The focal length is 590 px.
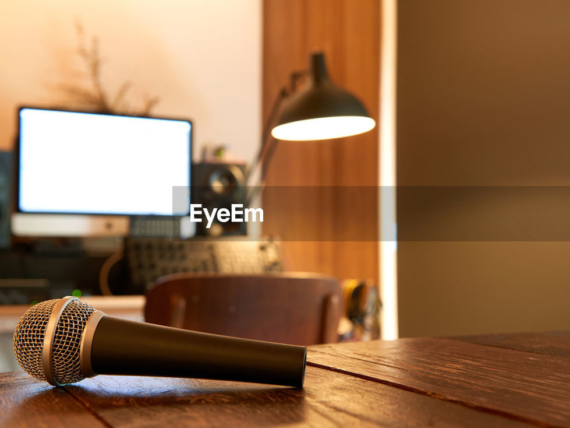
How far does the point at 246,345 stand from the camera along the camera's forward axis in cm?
36

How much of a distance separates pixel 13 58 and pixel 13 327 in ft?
3.56

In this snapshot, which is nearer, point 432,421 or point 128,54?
point 432,421

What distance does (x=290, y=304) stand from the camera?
1.21 m

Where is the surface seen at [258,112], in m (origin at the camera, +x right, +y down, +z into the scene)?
(-0.12, -0.45, 2.63)

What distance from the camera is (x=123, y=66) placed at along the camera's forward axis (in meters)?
2.37

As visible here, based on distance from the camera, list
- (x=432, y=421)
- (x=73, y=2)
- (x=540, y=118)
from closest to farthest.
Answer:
(x=432, y=421) → (x=540, y=118) → (x=73, y=2)

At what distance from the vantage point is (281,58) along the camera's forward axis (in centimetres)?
265

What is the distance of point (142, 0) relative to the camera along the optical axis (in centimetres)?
241

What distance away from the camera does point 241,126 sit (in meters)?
2.59

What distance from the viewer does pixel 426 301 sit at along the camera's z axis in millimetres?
1788

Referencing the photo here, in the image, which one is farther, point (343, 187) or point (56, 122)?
point (343, 187)

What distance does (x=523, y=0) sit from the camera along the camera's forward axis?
137 centimetres

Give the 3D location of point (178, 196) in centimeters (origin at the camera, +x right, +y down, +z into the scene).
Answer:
(-37, -6, 204)

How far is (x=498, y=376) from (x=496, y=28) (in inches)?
51.4

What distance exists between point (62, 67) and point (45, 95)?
0.42 ft

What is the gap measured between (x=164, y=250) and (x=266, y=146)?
2.74 feet

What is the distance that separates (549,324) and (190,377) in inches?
46.1

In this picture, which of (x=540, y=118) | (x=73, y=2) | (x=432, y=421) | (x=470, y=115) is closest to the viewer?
(x=432, y=421)

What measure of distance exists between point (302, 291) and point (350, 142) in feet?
4.01

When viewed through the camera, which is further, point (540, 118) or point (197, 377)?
point (540, 118)

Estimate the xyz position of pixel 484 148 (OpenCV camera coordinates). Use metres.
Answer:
(0.52, -0.17, 1.54)

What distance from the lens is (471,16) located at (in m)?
1.58
